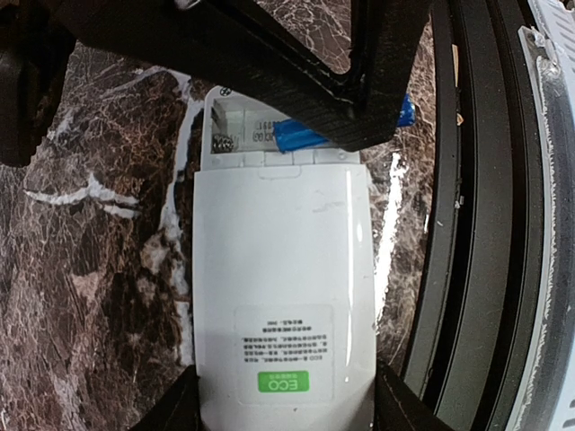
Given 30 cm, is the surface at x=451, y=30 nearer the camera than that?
yes
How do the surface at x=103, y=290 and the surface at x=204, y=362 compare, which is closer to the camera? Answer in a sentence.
Between the surface at x=103, y=290 and the surface at x=204, y=362, the one closer to the camera is the surface at x=204, y=362.
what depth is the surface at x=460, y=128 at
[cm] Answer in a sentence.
In this image, the depth of the surface at x=460, y=128 is roughly 11.1 cm.
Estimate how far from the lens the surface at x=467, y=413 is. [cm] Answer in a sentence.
The surface at x=467, y=413 is at a depth of 8.8 cm.
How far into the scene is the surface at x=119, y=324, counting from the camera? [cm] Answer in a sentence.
Measured from the camera, the surface at x=119, y=324 is 10.3 cm away.
